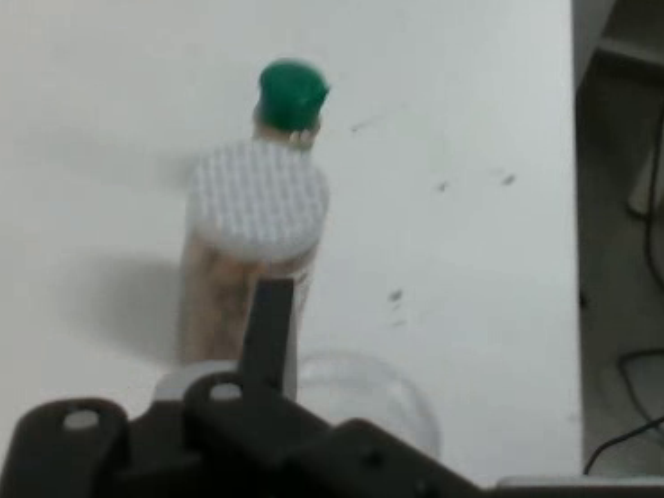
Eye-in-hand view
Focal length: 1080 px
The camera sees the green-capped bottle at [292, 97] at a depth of 57.1 cm.
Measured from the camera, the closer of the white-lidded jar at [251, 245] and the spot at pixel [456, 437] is the white-lidded jar at [251, 245].
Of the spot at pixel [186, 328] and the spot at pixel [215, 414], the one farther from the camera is the spot at pixel [186, 328].
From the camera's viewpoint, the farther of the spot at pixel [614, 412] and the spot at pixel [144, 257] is the spot at pixel [614, 412].
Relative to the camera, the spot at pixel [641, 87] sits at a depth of 172.2 cm.
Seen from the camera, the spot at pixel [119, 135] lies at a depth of 67.6 cm.
